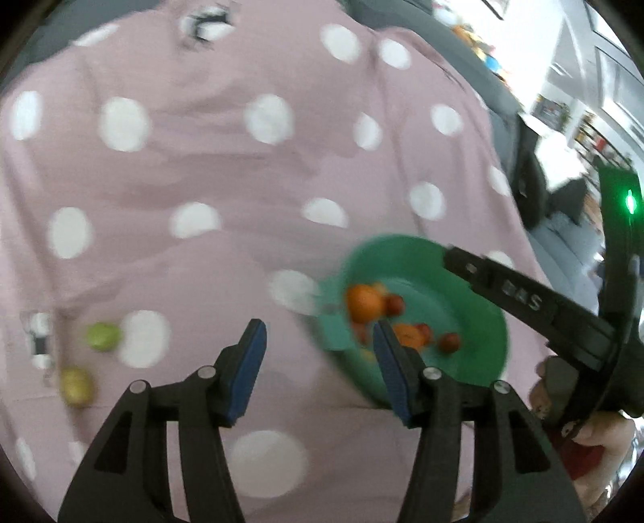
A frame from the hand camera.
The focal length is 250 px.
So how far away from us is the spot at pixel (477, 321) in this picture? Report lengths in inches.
Roughly 10.2 inches.
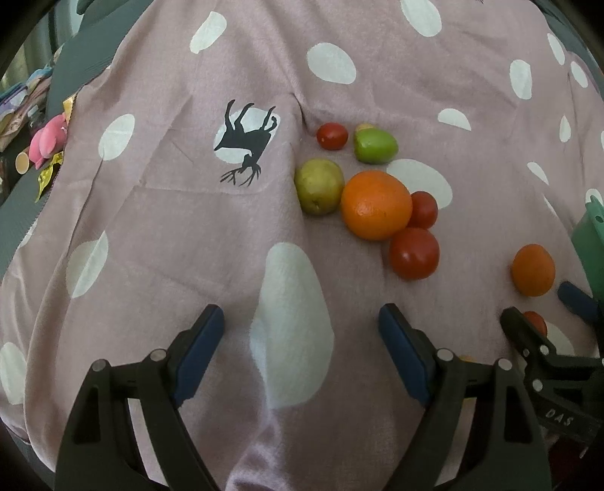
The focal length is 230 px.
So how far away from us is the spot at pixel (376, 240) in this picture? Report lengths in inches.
Roughly 5.2 inches.
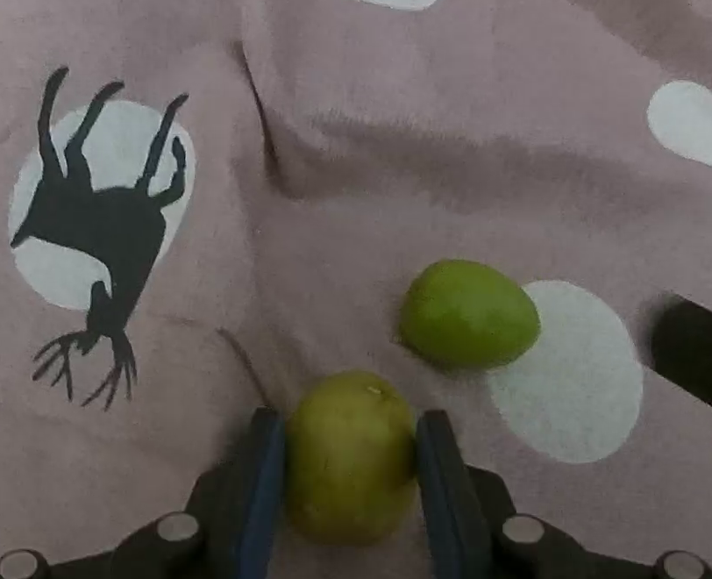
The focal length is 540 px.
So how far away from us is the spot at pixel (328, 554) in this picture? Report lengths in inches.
Roughly 5.2 inches.
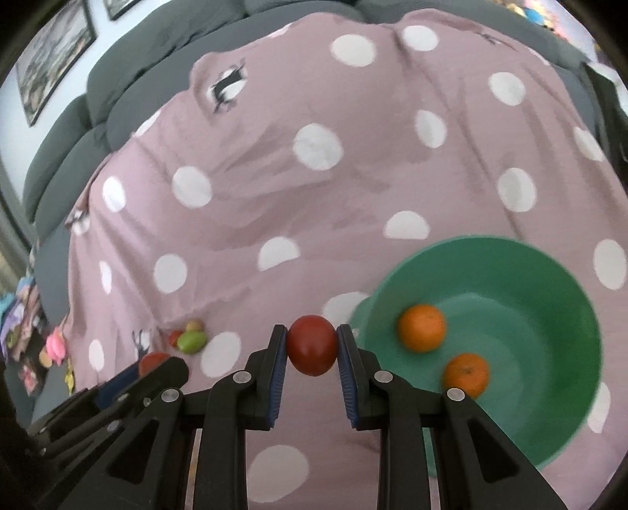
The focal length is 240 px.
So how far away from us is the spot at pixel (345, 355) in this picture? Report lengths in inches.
Roughly 3.7 inches.
